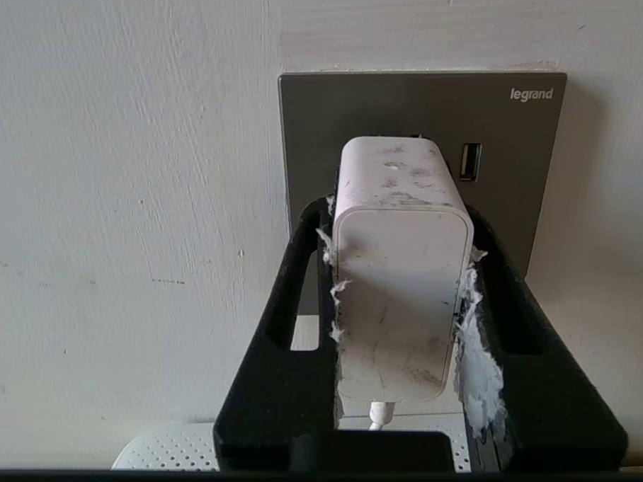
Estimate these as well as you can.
Width of the white adapter at (x=402, y=229) please.
(1) 13 millimetres
(2) 27 millimetres
(3) 57 millimetres
(2)
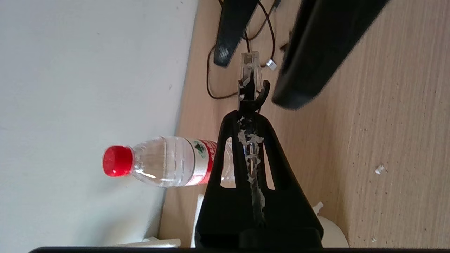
Width of the red cap at (x=117, y=156) please.
(1) 52 millimetres
(2) 151 millimetres
(3) 89 millimetres
(4) 31 millimetres
(4)
